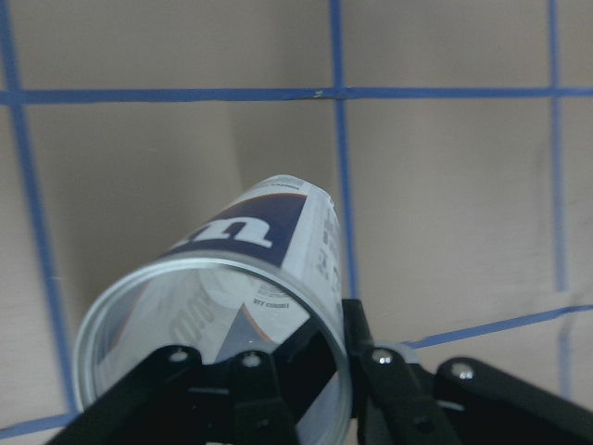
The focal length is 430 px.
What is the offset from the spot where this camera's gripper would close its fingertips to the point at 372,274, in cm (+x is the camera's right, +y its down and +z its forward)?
(5.2, 1.2, 25.0)

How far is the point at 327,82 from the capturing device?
37.3cm

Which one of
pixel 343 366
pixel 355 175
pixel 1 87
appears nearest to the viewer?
pixel 343 366

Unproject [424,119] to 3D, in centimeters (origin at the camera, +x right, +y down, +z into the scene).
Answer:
(11.4, -9.7, 41.1)

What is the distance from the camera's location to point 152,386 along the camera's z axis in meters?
0.100

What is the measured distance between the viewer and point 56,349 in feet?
1.060

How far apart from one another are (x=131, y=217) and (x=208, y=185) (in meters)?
0.063

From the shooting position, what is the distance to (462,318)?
45.1cm

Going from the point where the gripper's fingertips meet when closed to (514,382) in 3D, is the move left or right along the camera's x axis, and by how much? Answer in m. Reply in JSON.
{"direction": "right", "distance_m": 0.038}

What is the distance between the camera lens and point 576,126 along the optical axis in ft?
1.575

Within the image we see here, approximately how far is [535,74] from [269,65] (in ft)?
0.945

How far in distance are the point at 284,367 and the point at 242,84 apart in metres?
0.281

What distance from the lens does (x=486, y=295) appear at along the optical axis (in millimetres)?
459

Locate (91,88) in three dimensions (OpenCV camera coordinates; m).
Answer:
(-0.154, -0.096, 0.312)

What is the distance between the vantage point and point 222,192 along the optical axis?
352mm

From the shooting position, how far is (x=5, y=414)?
12.44 inches

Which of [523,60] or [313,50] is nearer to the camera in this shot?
[313,50]

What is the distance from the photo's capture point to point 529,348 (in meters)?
0.489

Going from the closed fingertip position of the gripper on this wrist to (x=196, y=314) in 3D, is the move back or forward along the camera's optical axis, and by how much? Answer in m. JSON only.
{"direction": "forward", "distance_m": 0.033}

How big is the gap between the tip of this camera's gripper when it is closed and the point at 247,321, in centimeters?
5.2

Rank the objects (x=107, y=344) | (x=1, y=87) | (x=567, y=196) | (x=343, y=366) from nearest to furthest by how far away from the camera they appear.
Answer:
(x=343, y=366)
(x=107, y=344)
(x=1, y=87)
(x=567, y=196)

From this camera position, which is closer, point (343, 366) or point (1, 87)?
point (343, 366)

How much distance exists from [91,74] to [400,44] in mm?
261

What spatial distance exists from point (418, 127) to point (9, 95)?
33.0cm

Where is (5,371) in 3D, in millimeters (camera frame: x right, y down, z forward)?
(-217, 109, 313)

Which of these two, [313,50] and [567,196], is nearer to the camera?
[313,50]

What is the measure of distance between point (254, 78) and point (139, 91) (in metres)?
0.089
